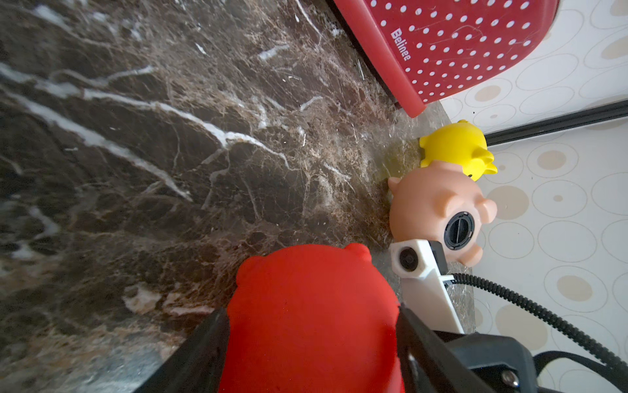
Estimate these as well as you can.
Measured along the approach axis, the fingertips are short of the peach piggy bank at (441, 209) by 5.8 in.
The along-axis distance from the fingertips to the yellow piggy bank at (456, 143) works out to 12.9 in.
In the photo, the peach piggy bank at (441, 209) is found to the right of the gripper.
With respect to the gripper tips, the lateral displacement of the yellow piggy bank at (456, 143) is 10.3 in right.
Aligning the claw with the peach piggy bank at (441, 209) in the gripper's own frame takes 5.6 in right and 1.3 in down.
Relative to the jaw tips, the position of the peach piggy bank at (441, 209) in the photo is higher.
